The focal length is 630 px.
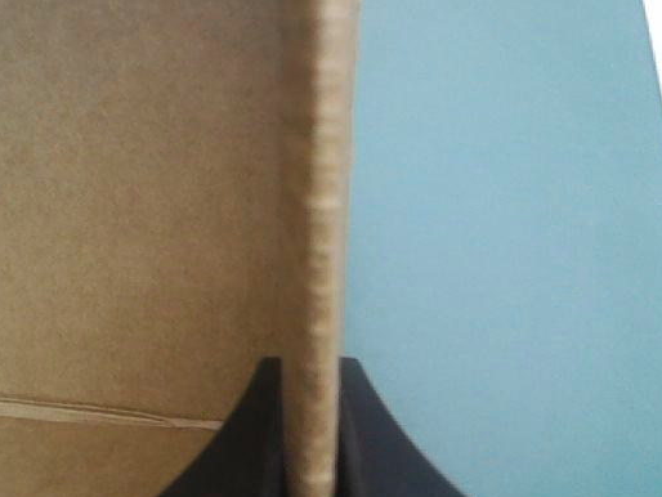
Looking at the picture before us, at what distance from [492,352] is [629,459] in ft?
0.295

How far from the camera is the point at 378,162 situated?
0.386 m

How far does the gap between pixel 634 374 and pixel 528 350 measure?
0.192 feet

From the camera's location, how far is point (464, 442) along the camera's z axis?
0.357 metres

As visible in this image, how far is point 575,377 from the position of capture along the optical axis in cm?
36.6

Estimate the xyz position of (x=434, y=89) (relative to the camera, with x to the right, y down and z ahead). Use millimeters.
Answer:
(64, -99, 398)

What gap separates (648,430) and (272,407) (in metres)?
0.331

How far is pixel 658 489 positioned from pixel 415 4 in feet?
1.035

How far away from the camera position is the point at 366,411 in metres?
0.099

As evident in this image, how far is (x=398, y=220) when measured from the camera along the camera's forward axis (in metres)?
0.380

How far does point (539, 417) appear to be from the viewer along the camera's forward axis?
0.361 meters

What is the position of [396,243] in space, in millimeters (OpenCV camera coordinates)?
(38, -3, 377)

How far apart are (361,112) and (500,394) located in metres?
0.184

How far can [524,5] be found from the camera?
413 mm

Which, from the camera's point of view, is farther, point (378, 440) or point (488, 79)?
point (488, 79)

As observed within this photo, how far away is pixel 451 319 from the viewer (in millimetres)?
370

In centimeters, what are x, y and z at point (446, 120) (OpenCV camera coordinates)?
(7.1, -7.9, 39.4)

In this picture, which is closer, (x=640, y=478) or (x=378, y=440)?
(x=378, y=440)

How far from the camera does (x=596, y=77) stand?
403 millimetres
